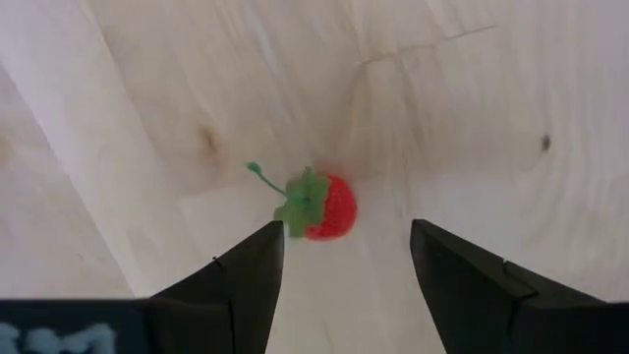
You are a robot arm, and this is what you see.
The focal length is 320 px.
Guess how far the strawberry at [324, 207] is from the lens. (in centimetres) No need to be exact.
Around 13 cm
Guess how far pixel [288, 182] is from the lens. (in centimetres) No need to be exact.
Around 14 cm
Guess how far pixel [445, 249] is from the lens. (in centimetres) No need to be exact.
Around 8 cm
